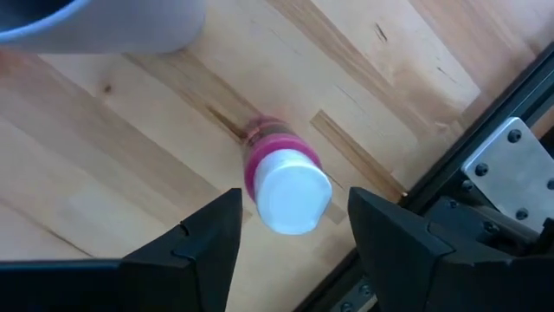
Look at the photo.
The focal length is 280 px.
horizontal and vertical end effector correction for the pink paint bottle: left 0.6 centimetres / up 1.2 centimetres
